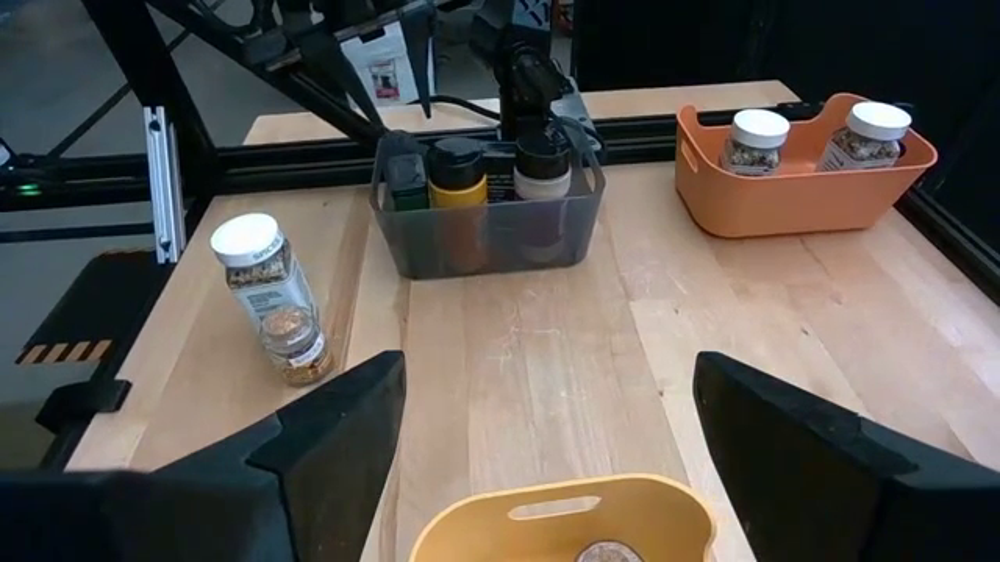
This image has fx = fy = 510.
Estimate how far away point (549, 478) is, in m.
0.329
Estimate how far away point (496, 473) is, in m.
0.332
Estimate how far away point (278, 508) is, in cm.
5.9
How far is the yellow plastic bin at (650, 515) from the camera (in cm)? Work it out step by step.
True size: about 12.9 cm
Edges: (435, 518), (711, 518)
Size in the image = 711 - 435 = 276 px
Distance = focal length * true size / size in the image = 510 * 12.9 / 276 = 23.8 cm
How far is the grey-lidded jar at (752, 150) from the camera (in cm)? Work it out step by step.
True size: about 5.6 cm
Edges: (746, 175), (764, 110)
Size in the image = sqrt((764 - 746)^2 + (175 - 110)^2) = 67 px
Distance = focal length * true size / size in the image = 510 * 5.6 / 67 = 42.6 cm
